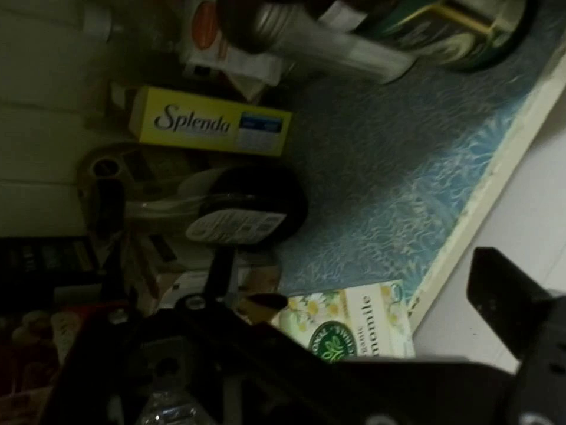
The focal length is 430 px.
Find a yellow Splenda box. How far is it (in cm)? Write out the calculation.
Position in the image: (209, 124)
Endpoints: (204, 149), (214, 98)
Size in the image = sqrt((214 - 204)^2 + (149 - 98)^2) = 52 px
Physical size ≈ 4.6 cm
Depth = focal length * physical size / size in the image = 430 * 4.6 / 52 = 38.0 cm
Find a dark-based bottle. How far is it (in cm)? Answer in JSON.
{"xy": [253, 206], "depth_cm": 37.1}
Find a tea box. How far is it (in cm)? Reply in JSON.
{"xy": [348, 319], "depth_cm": 28.3}
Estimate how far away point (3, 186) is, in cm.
42.4
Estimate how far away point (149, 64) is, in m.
0.397
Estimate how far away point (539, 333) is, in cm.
9.6
